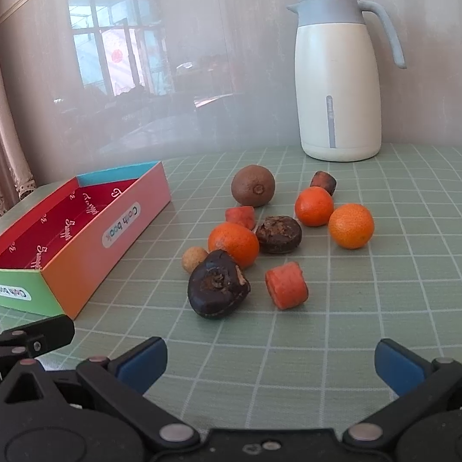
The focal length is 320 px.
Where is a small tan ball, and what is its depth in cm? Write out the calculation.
Location: (194, 258)
Endpoints: (182, 267), (202, 247)
Size in the image = sqrt((202 - 182)**2 + (267 - 247)**2) = 28 px
True size ~ 2.4 cm
Distance = focal length * true size / size in the image = 320 * 2.4 / 28 = 27.4 cm
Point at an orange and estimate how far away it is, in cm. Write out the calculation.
Location: (234, 243)
Endpoints: (212, 231), (258, 255)
Size in the image = sqrt((258 - 212)**2 + (255 - 231)**2) = 52 px
True size ~ 4.1 cm
Distance = focal length * true size / size in the image = 320 * 4.1 / 52 = 25.2 cm
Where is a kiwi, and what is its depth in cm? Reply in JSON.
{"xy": [252, 185], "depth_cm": 32.9}
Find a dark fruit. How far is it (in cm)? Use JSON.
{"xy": [217, 291], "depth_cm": 21.8}
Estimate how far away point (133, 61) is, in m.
0.495
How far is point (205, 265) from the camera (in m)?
0.229
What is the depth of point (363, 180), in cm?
38.5
